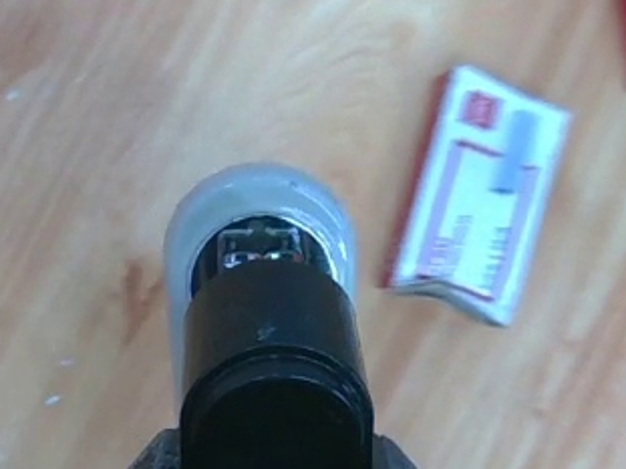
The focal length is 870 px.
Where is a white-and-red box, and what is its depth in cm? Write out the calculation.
Pixel: (498, 131)
Opposite edges: (450, 300), (511, 87)
Apparent size = √((511 − 450)² + (300 − 87)²) = 222 px
Actual size ≈ 6.6 cm
Distance from the camera = focal length × actual size ÷ apparent size = 870 × 6.6 ÷ 222 = 25.9 cm
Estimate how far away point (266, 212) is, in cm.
15.6
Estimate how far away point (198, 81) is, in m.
0.244
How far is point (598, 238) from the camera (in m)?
0.279
